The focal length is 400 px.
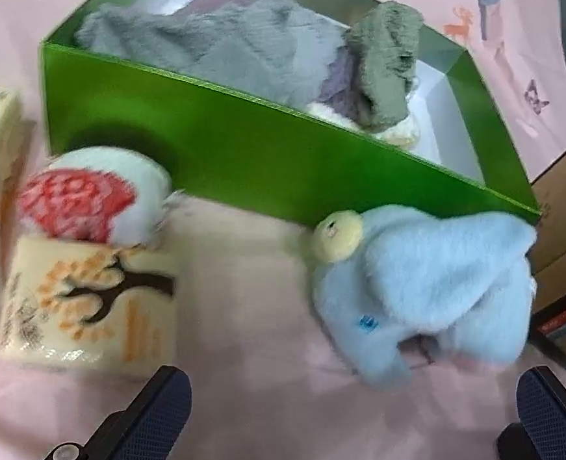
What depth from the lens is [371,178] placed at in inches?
7.14

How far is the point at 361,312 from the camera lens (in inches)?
6.28

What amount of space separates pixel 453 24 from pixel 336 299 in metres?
0.49

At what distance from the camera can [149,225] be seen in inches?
6.24

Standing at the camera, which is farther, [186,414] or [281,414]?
[281,414]

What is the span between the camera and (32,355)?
11.8 centimetres

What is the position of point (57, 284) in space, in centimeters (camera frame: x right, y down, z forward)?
(-8.6, 1.8, 13.3)

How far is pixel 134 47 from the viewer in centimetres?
15.2

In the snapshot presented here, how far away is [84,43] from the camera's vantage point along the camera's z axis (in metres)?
0.16

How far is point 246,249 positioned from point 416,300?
0.09 m

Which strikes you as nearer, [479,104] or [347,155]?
[347,155]

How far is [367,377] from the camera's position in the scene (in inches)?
6.68

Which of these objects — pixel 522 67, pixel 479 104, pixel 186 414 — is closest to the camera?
pixel 186 414

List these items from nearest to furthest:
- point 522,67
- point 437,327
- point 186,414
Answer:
point 186,414 → point 437,327 → point 522,67

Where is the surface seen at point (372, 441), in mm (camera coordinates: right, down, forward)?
(38, 96, 160)

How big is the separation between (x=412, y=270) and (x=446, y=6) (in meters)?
0.50

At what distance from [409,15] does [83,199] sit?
0.17 m

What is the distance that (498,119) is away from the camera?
9.58 inches

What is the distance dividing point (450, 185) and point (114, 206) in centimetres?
14.9

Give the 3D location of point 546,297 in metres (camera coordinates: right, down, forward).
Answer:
(0.154, 0.039, 0.197)

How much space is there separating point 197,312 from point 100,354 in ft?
0.17

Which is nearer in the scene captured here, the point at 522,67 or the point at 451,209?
the point at 451,209

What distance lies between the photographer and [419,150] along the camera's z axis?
30.0 cm
